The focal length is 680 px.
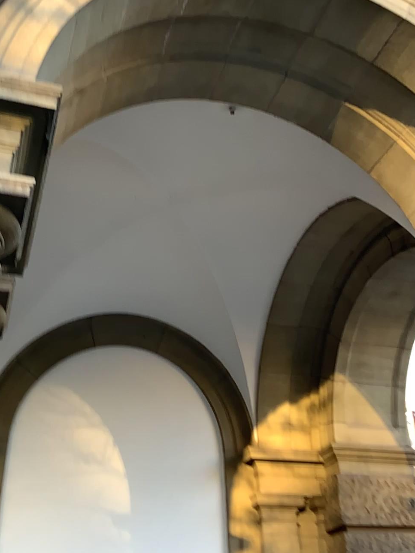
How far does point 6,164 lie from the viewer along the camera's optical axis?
2434 millimetres

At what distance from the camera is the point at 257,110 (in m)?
4.46

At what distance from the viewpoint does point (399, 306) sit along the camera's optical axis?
4.22m

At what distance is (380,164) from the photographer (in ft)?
14.2

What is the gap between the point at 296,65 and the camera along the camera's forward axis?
410 centimetres

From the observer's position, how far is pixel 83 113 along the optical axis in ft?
12.8

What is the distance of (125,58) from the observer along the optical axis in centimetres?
370

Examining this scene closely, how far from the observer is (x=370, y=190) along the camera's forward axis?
467 cm

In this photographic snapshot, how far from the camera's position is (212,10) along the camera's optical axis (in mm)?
3634

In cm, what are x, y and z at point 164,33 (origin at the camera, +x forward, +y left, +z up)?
(370, 24, 134)

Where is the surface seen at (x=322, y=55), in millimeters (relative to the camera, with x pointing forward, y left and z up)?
(4015, -690, 1329)

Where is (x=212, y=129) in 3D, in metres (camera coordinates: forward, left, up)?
(4.65, -0.04, 1.01)
